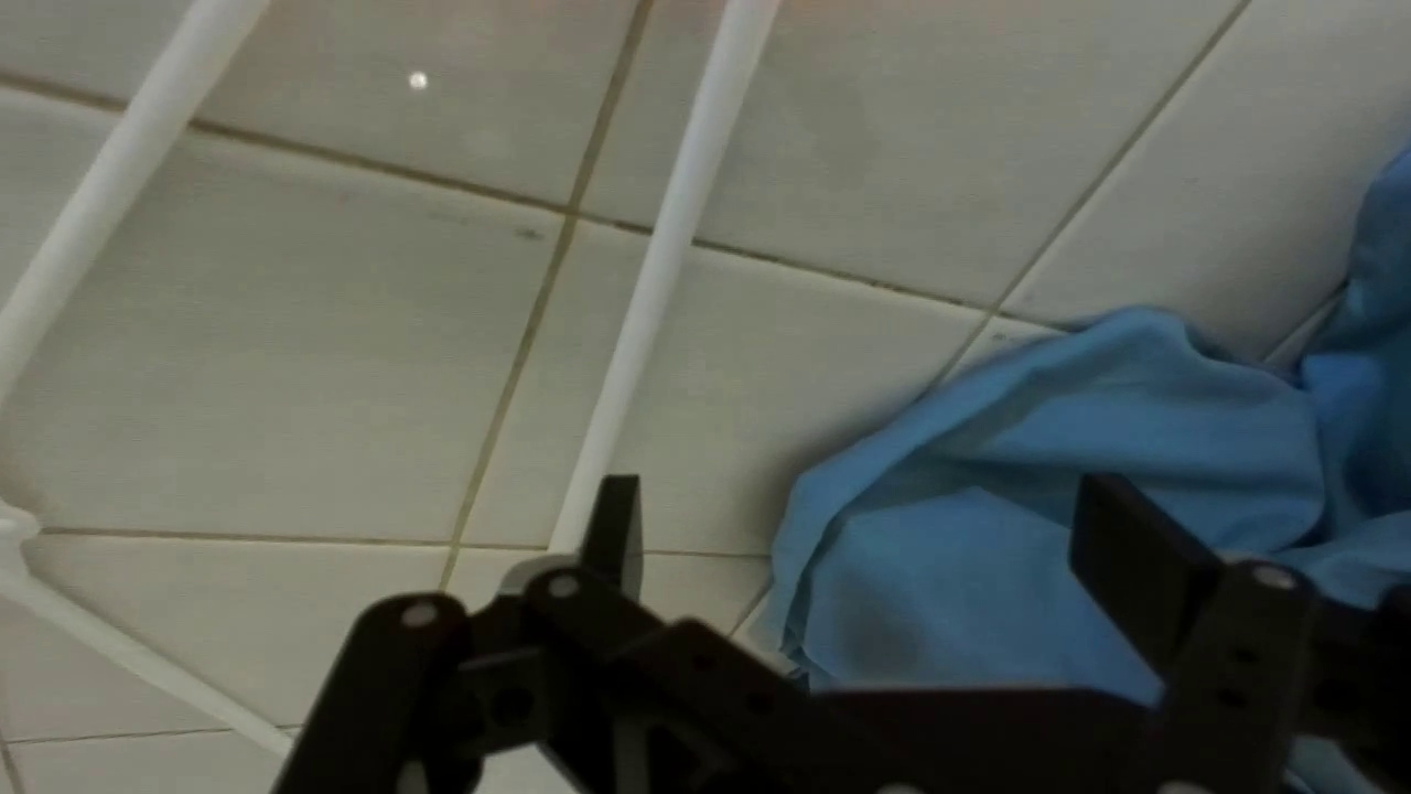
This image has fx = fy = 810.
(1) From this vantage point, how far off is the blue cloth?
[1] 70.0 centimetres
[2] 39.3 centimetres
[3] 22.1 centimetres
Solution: [3]
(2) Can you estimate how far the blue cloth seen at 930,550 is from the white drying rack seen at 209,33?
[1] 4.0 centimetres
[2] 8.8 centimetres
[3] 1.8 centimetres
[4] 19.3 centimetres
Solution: [4]
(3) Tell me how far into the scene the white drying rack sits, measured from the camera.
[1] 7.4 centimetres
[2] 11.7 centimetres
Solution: [2]
